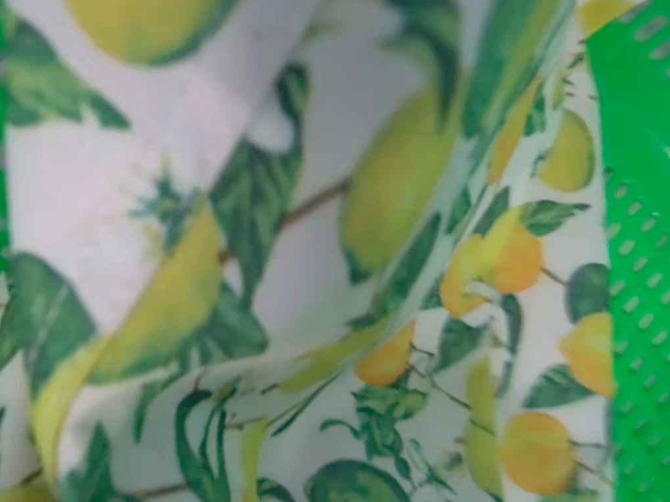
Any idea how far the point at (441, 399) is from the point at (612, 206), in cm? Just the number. 8.8
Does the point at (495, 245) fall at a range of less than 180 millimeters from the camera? Yes
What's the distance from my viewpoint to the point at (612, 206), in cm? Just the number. 16.4
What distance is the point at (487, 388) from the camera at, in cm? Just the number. 12.5
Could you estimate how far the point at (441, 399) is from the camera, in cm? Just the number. 12.2
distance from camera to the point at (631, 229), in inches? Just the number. 6.5
